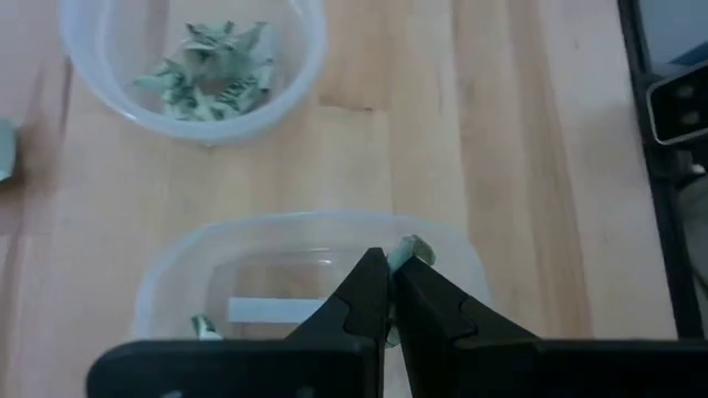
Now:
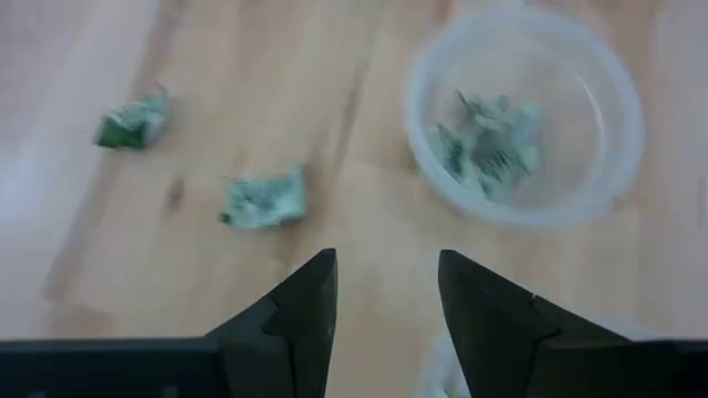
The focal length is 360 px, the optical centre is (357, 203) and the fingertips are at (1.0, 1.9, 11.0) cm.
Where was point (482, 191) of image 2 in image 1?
[212, 119]
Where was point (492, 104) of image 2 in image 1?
[216, 29]
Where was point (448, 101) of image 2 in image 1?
[180, 35]
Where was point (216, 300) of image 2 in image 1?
out of view
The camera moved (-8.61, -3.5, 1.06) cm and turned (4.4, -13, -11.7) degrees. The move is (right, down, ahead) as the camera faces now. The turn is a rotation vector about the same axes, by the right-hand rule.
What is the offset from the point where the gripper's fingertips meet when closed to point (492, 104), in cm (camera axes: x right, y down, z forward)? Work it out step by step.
Match in image 1: (216, 29)
Lens distortion: small
Without the rotation = (216, 29) rotated by (-4.4, 13, 11.7) degrees = (338, 54)
Shift in x = 338 − 492 = -154 px
Pixels from centre = 338 − 357 = -19 px
Depth = (focal length × move right − pixels from centre × move ahead) ÷ shift = (360 × (-8.61) − (-19) × 1.06) ÷ (-154) = (-3099.6 − (-20.14)) ÷ (-154) = -3079.46 ÷ (-154) = 20.0 cm
Right of the camera = (x − centre x) × depth ÷ focal length = (492 − 357) × 20.0 ÷ 360 = 7.5 cm
Down from the camera = (y − centre y) × depth ÷ focal length = (104 − 203) × 20.0 ÷ 360 = -5.5 cm
From the fingertips = (right, down, depth) − fingertips = (7.5, -5.5, 20.0) − (1.0, 1.9, 11.0) = (6.5, -7.4, 9.0) cm
Between the fingers? no
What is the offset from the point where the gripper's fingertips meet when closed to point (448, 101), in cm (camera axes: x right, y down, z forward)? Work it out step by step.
Match in image 1: (180, 35)
Lens distortion: small
Without the rotation = (180, 35) rotated by (-4.4, 13, 11.7) degrees = (306, 56)
Shift in x = 306 − 448 = -142 px
Pixels from centre = 306 − 357 = -51 px
Depth = (focal length × move right − pixels from centre × move ahead) ÷ shift = (360 × (-8.61) − (-51) × 1.06) ÷ (-142) = (-3099.6 − (-54.06)) ÷ (-142) = -3045.54 ÷ (-142) = 21.4 cm
Right of the camera = (x − centre x) × depth ÷ focal length = (448 − 357) × 21.4 ÷ 360 = 5.4 cm
Down from the camera = (y − centre y) × depth ÷ focal length = (101 − 203) × 21.4 ÷ 360 = -6.1 cm
From the fingertips = (right, down, depth) − fingertips = (5.4, -6.1, 21.4) − (1.0, 1.9, 11.0) = (4.4, -8.0, 10.4) cm
Between the fingers? no
